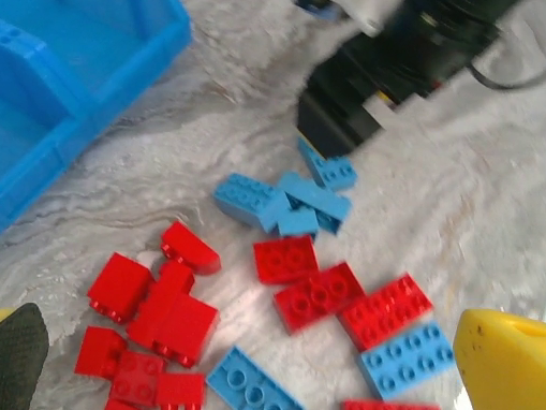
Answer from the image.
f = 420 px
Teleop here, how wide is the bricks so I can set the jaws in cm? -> ~3.2 centimeters.
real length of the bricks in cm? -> ~6.7 centimeters.
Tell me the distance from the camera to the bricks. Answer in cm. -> ~32.4 centimeters.
